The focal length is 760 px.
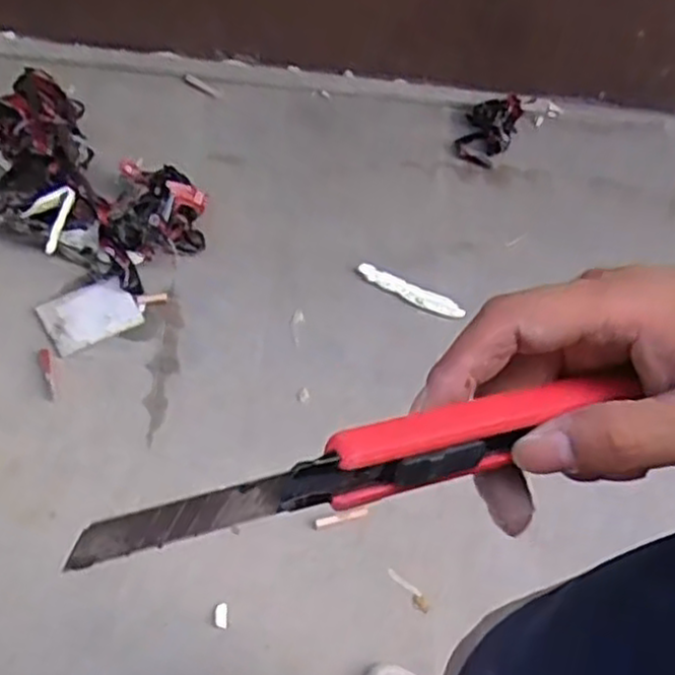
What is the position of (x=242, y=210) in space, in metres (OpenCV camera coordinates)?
(-0.218, -0.281, 1.822)

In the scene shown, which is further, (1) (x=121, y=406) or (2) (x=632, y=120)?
(2) (x=632, y=120)

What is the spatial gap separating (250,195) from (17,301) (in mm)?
572

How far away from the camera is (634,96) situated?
188.8 cm

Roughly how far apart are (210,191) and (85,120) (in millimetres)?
317

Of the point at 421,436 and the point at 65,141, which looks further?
the point at 65,141

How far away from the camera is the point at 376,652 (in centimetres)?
137.8

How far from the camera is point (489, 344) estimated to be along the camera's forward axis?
24.7 cm

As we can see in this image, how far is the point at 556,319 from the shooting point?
0.802 ft

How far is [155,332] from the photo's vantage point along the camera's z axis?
5.439 feet

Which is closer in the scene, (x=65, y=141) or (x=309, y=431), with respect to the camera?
(x=309, y=431)

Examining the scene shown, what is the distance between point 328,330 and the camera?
166.0 cm

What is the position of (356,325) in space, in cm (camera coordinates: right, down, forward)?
(4.2, -2.1, 166.8)

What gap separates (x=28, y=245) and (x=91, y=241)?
0.13m

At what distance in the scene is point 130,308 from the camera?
164.5 centimetres

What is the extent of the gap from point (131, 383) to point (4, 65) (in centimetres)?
90.2

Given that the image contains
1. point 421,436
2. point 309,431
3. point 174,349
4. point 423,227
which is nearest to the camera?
point 421,436

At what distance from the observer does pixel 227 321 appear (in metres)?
1.66

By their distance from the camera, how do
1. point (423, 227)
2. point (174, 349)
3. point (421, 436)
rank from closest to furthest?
1. point (421, 436)
2. point (174, 349)
3. point (423, 227)

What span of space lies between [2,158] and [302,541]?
44.12 inches

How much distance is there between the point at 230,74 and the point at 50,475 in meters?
1.09

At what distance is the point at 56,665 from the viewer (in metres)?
1.26

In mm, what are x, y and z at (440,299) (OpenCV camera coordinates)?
(225, -76, 1699)
